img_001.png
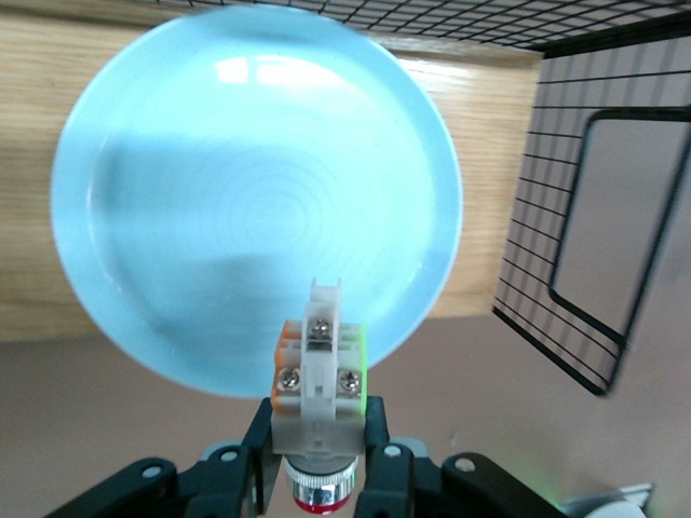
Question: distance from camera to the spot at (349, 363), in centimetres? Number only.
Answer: 13.2

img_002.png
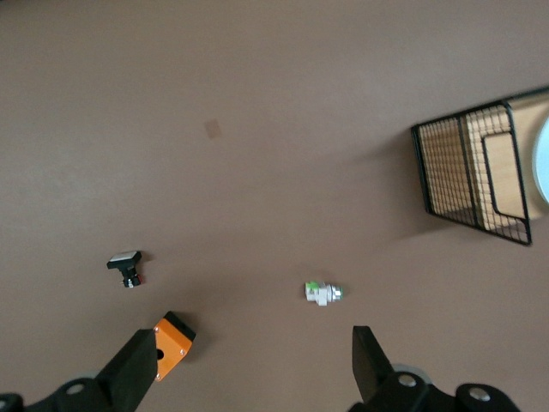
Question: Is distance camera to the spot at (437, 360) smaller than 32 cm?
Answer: No

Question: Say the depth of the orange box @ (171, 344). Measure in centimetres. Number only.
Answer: 56.7

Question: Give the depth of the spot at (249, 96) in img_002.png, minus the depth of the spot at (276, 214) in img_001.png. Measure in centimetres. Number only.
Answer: 34.4

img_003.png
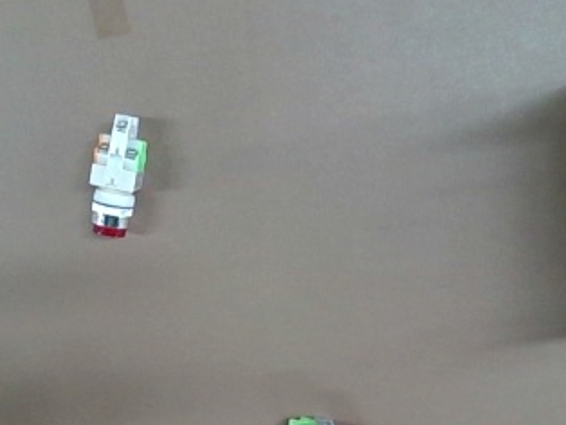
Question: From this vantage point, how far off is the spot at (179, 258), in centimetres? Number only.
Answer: 51.1

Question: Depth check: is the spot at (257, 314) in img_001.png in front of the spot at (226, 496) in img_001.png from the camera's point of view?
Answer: No

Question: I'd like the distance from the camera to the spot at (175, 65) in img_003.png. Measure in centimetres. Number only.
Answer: 49.5

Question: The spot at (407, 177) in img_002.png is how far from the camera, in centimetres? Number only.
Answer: 58.3

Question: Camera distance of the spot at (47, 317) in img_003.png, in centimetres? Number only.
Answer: 51.0

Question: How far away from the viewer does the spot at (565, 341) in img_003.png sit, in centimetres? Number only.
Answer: 53.4

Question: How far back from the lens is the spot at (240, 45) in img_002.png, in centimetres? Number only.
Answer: 55.5

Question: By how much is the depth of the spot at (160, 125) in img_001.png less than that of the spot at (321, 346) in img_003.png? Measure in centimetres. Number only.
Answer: 33.6

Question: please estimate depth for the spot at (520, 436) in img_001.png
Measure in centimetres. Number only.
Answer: 58.6

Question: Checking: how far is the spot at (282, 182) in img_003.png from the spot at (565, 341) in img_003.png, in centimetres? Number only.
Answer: 24.8

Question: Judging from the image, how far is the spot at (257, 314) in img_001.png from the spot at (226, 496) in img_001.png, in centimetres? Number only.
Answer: 14.9

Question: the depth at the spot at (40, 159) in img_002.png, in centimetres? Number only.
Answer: 58.7

